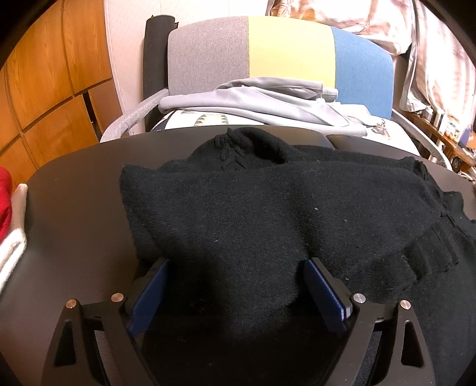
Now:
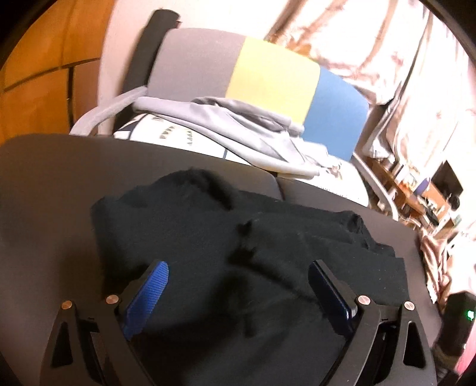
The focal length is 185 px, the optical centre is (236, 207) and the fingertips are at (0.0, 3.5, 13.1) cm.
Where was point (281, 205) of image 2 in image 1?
[341, 154]
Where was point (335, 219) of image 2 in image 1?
[399, 165]
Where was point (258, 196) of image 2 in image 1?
[312, 148]
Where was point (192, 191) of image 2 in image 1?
[235, 154]
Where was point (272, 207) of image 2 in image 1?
[331, 156]
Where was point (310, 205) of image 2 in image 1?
[370, 153]
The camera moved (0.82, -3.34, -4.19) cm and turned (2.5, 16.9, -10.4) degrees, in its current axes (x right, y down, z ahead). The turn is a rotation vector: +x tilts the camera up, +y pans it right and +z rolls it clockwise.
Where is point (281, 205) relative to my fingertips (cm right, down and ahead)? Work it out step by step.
Match in image 1: (341, 154)
Lens distortion: too large to triangulate
Estimated depth ~ 26.0 cm
Right of the camera ~ 6.5 cm
Down from the camera ~ -0.3 cm
From the fingertips = (right, down, depth) - fingertips = (6.5, -0.3, 26.0) - (0.0, 3.5, 13.1) = (6.5, -3.8, 12.9) cm
Is that point where the fingertips would close? no
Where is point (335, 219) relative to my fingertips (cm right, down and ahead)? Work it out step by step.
Match in image 1: (399, 165)
Lens distortion: too large to triangulate
Estimated depth ~ 28.4 cm
Right of the camera ~ 16.9 cm
Down from the camera ~ 2.0 cm
From the fingertips = (right, down, depth) - fingertips = (16.9, 2.0, 28.4) - (0.0, 3.5, 13.1) = (16.9, -1.5, 15.3) cm
Is that point where the fingertips would close? no
